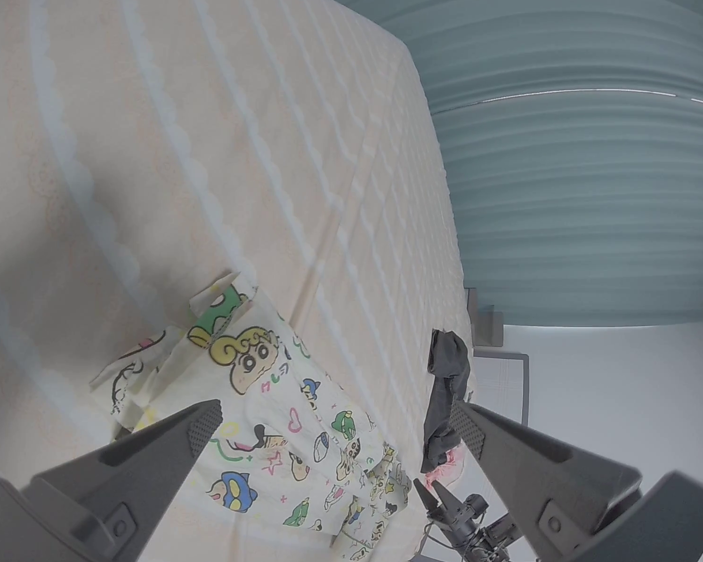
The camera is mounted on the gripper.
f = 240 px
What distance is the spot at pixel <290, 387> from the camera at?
173 mm

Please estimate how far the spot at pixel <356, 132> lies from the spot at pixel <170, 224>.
324 mm

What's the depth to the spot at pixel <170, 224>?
137 mm

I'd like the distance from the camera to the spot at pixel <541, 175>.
1071 mm

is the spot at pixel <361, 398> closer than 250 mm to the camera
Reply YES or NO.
NO

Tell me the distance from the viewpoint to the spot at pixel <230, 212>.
179 mm

